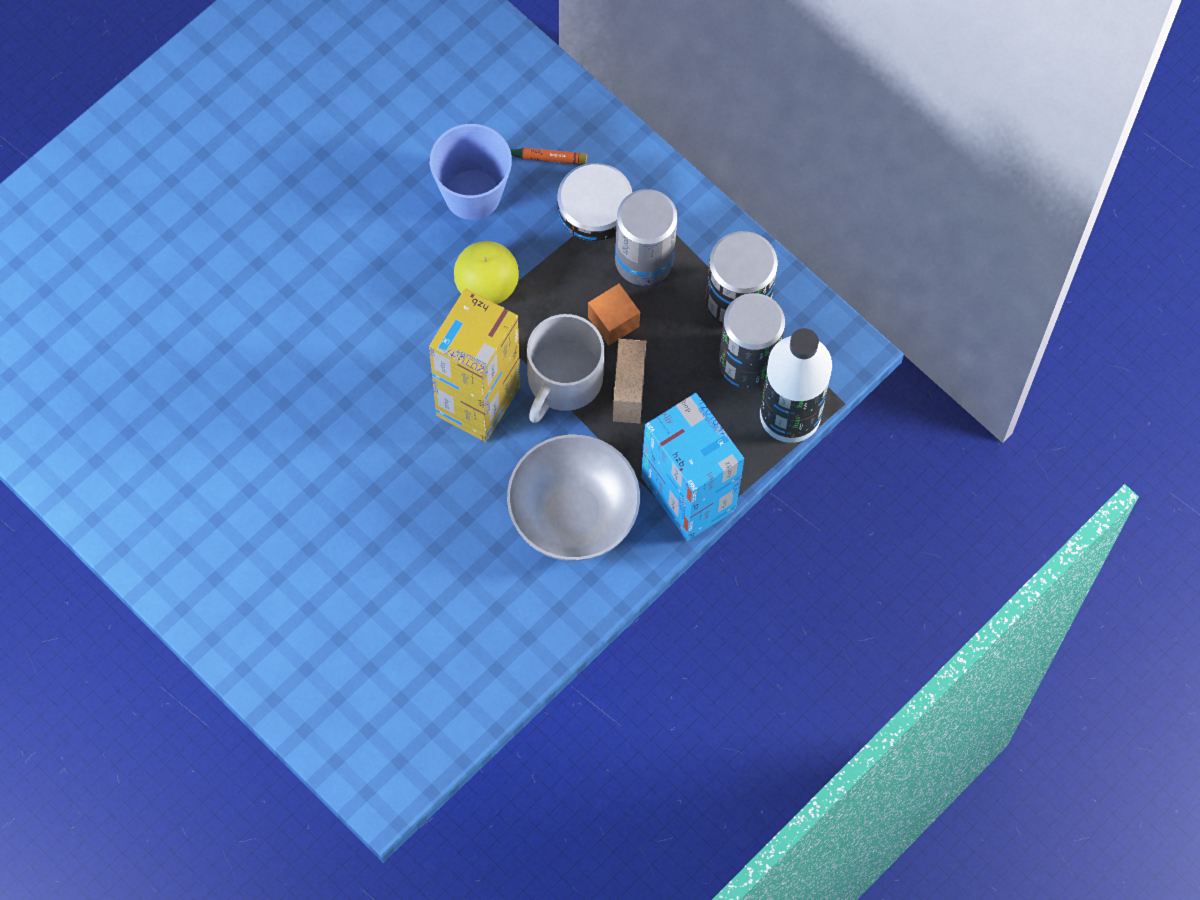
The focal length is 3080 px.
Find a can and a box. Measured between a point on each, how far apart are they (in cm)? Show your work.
Can: pixel (645, 237), depth ~ 334.7 cm
Box: pixel (629, 381), depth ~ 335.0 cm
Offset in the image plane ~ 15.8 cm
Depth offset = 335.0 - 334.7 = 0.3 cm
Total distance = sqrt(offset in the image plane**2 + depth offset**2) = sqrt(15.8**2 + 0.3**2) = 15.8 cm
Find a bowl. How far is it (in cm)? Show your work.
Pixel: (573, 497)
Edges: (507, 498), (639, 498)
Apparent span = 639 - 507 = 132 px
Real span ~ 14.3 cm
Depth = focal length * real span / apparent span = 3080 * 14.3 / 132 = 333.7 cm
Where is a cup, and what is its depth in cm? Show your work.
Pixel: (471, 169)
Edges: (453, 212), (482, 125)
Apparent span = sqrt((482 - 453)**2 + (212 - 125)**2) = 92 px
Real span ~ 10.2 cm
Depth = focal length * real span / apparent span = 3080 * 10.2 / 92 = 341.5 cm
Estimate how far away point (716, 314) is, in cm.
342.6
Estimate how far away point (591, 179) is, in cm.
346.7
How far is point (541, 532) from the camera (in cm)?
334.9
